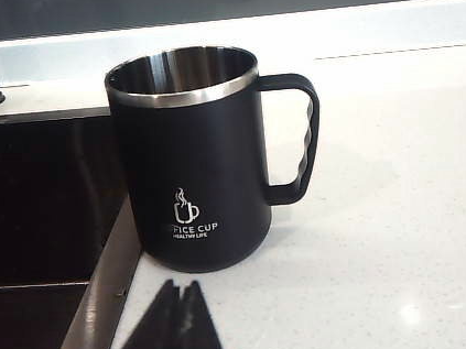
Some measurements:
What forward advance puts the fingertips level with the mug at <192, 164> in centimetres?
13.4

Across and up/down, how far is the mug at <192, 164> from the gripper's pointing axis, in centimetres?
left by 1.3 / down by 7.2

